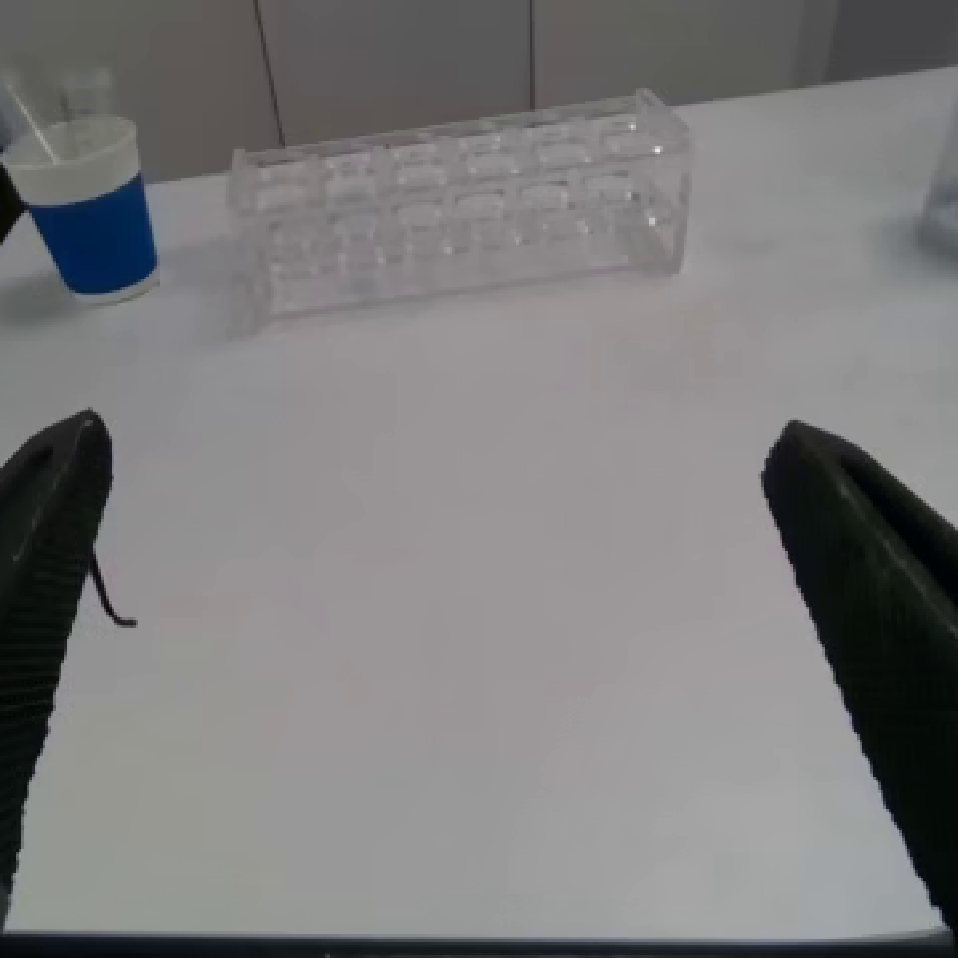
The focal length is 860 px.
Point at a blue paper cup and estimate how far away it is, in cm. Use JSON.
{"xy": [81, 174], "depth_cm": 47.1}
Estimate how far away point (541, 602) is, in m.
0.311
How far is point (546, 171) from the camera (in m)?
0.447
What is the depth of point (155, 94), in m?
1.254
